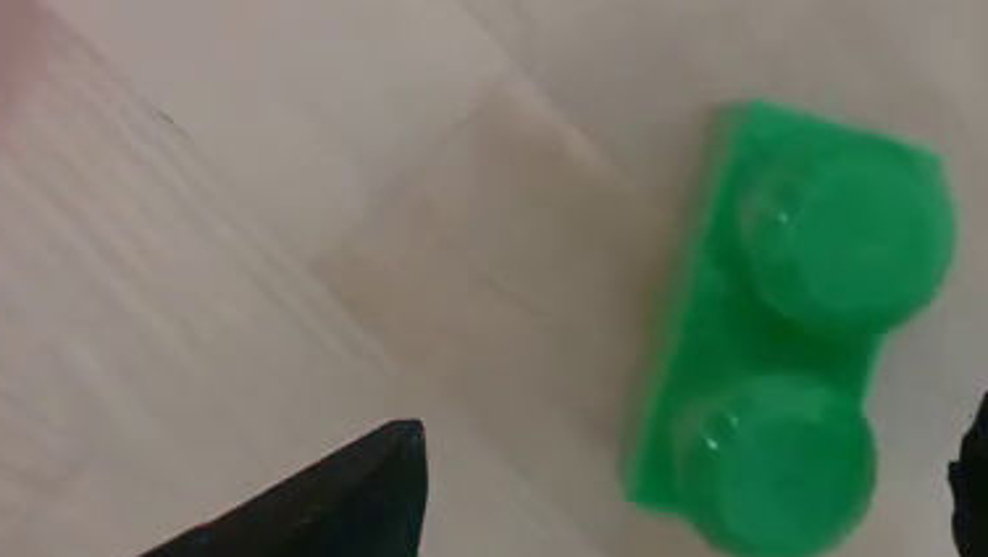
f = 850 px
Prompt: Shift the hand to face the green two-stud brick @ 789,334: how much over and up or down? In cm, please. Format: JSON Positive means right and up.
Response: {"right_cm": 1.5, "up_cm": 1.2}

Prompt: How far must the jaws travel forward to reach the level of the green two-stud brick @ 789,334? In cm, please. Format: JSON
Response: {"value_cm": 1.1}

